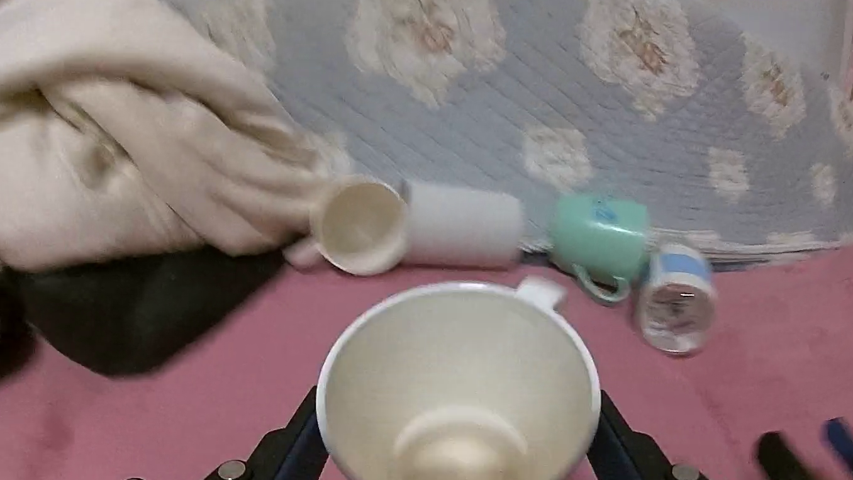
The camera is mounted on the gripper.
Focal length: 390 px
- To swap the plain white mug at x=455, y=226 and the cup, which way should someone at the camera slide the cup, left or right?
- Left
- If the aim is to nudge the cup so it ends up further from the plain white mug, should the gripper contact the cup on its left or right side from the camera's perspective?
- Left
